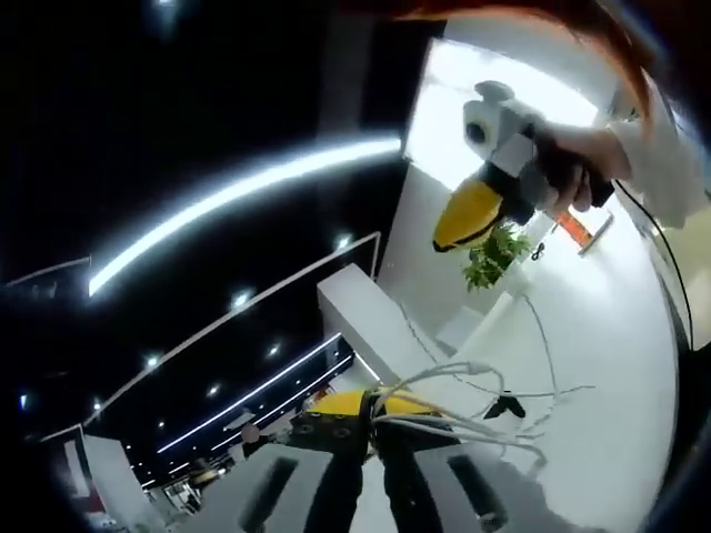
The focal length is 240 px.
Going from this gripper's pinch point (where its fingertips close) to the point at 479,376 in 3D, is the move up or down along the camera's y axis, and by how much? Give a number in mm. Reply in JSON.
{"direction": "down", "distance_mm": 185}

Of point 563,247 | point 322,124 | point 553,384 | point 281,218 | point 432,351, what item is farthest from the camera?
point 432,351

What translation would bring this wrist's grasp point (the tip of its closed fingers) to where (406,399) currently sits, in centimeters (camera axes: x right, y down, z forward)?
(2.0, 0.4, -2.8)

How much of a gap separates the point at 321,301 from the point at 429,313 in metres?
1.679

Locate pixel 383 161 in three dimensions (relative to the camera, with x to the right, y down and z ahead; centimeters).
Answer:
(20.0, -143.2, 256.2)

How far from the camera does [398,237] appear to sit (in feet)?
11.242

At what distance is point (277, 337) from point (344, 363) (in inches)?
95.50

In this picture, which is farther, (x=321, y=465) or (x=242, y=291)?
(x=242, y=291)

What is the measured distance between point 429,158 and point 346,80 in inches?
52.39

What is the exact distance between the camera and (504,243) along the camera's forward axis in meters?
0.839

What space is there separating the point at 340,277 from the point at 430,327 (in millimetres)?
1702

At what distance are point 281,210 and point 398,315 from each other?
1.915 metres

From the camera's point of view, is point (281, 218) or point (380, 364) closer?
point (281, 218)

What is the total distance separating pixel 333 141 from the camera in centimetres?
194.2

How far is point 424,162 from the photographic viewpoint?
2491 millimetres

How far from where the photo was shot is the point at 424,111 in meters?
2.091

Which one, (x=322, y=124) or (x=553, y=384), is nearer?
(x=553, y=384)

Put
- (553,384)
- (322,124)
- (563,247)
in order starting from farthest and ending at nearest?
1. (322,124)
2. (563,247)
3. (553,384)

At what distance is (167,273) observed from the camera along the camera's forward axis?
1.675 metres

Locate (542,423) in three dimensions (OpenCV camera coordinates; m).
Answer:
(0.185, 0.151, 0.159)

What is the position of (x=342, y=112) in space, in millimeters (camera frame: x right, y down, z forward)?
(-230, -1573, 1777)

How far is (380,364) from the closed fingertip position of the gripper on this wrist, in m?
2.873

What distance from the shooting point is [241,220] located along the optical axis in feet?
6.394

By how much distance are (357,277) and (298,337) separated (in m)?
1.639

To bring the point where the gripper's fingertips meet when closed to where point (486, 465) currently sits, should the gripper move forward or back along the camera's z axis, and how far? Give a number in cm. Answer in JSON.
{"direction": "back", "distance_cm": 7.9}

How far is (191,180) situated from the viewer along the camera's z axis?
1.302m

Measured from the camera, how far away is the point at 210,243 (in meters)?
1.860
